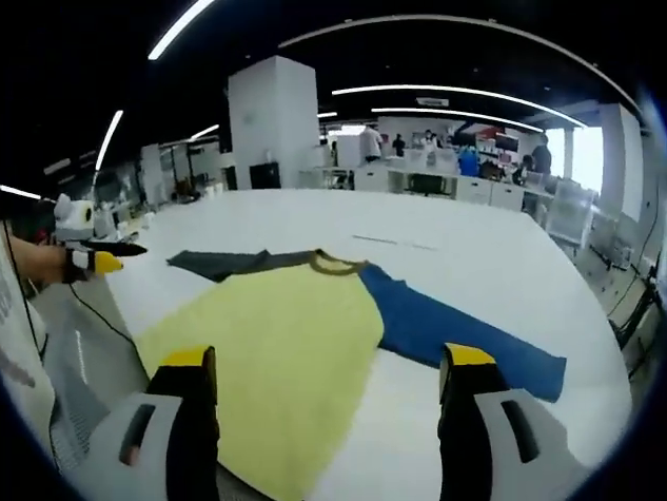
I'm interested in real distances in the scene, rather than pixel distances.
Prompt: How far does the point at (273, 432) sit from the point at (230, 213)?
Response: 39.2 inches

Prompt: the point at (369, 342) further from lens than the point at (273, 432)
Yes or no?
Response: yes

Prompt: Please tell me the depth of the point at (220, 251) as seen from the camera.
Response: 23.3 inches

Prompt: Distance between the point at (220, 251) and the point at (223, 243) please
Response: 2.7 inches

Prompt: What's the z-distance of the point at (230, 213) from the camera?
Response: 38.8 inches

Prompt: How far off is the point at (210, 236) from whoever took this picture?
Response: 28.3 inches

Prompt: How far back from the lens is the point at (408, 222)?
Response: 28.3 inches

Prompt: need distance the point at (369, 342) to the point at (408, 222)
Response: 20.9 inches

